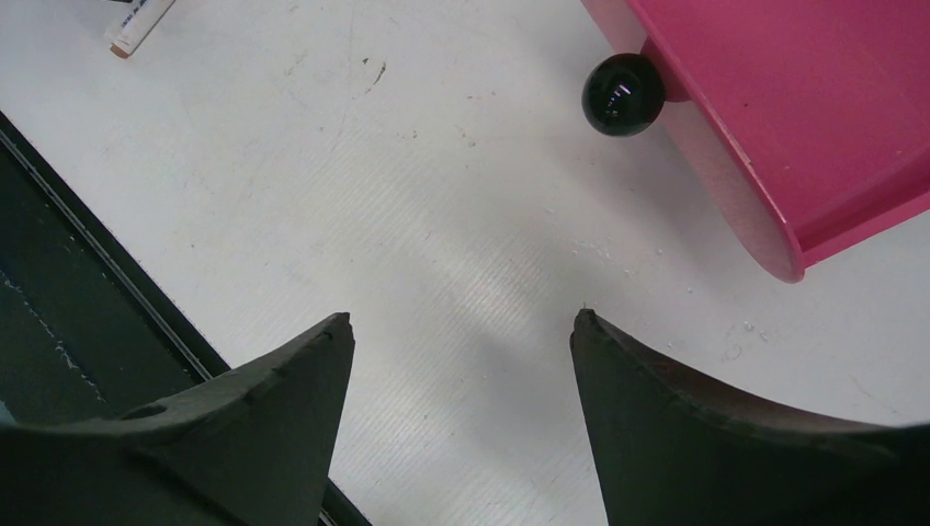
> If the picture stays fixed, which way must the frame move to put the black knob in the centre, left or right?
Right.
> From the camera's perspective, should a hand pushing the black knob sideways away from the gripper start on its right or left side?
Left.
